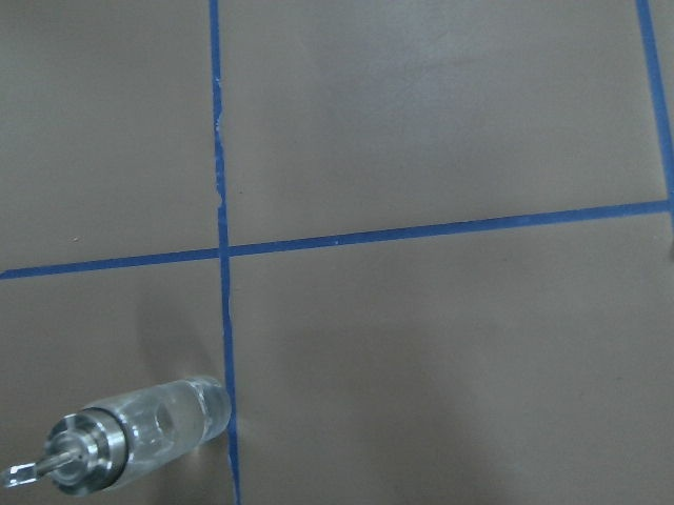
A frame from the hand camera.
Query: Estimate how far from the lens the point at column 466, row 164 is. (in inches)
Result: 18 inches or so.
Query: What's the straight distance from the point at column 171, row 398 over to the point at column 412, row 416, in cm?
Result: Somewhere around 21 centimeters.
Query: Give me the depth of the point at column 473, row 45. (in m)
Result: It's 0.46 meters away.
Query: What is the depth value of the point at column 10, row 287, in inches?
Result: Depth: 21 inches.
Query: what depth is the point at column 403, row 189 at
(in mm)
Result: 459 millimeters.
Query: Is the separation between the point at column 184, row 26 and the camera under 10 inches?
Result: No.
